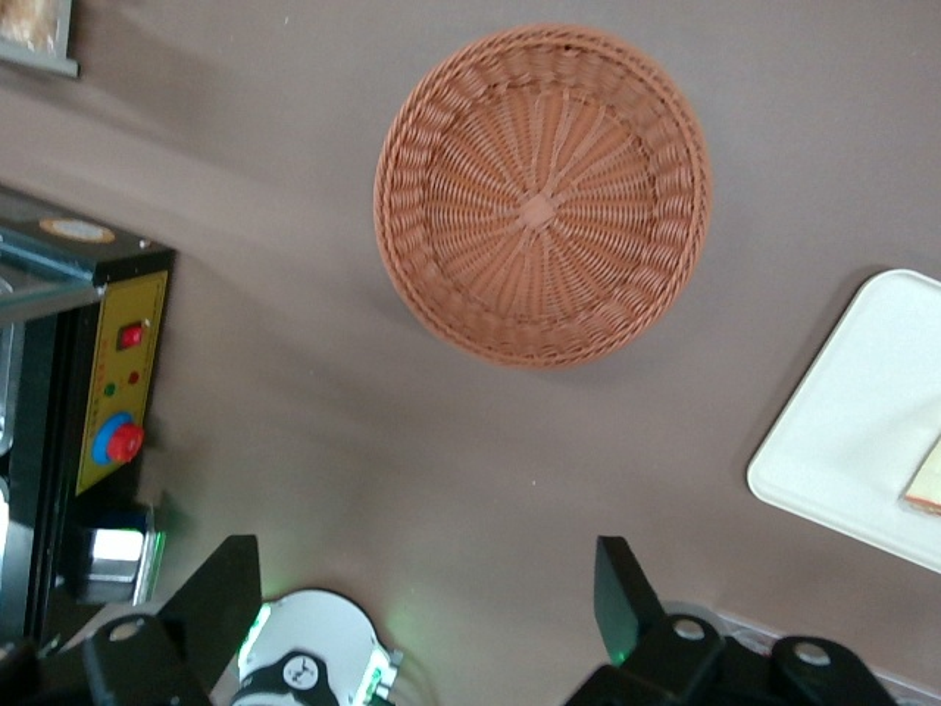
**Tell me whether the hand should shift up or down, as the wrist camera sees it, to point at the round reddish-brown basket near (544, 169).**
up

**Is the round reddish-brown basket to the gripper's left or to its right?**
right

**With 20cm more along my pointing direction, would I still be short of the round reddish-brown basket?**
yes

